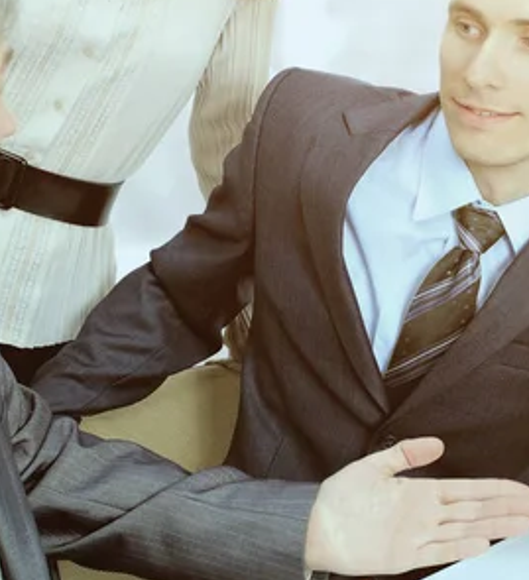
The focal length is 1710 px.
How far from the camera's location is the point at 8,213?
2543 millimetres

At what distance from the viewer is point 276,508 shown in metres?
1.66

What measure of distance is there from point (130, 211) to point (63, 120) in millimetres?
1518

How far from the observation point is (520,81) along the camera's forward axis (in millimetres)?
1961

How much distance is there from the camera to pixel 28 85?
8.14ft

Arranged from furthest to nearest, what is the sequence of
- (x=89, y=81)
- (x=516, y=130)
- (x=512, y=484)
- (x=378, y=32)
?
(x=378, y=32), (x=89, y=81), (x=516, y=130), (x=512, y=484)

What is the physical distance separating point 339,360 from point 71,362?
35 centimetres

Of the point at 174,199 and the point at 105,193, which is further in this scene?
the point at 174,199

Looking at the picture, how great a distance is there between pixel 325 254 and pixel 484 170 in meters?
0.22

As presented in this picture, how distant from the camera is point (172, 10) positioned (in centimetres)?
251

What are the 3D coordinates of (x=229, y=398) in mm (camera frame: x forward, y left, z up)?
(2121, 44, -134)

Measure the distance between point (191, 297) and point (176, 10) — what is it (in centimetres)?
52

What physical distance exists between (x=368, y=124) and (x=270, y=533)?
662 mm

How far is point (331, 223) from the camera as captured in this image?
2.07 meters

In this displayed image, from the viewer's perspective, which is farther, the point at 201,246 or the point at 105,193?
the point at 105,193

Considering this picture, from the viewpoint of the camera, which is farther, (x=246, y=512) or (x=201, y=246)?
(x=201, y=246)

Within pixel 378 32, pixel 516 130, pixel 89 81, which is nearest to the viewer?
pixel 516 130

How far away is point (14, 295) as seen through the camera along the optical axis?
255 cm

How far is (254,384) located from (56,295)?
0.54 m

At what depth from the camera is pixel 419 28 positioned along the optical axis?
3943 mm

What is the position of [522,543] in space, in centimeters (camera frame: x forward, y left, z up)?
(183, -28, -27)

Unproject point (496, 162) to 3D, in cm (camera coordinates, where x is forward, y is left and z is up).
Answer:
(199, -27, 15)

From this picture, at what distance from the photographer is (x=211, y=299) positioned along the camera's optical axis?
7.28 feet
